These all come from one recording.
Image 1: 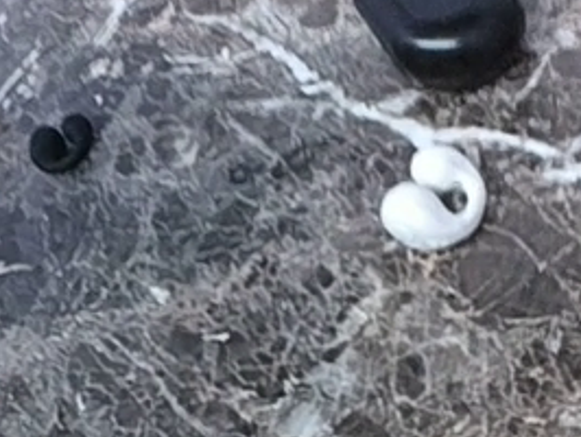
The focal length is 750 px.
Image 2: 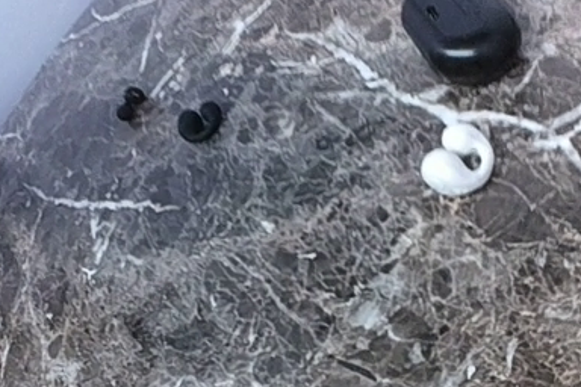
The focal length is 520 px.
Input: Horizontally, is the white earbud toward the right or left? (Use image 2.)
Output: Right
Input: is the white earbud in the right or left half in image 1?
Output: Right
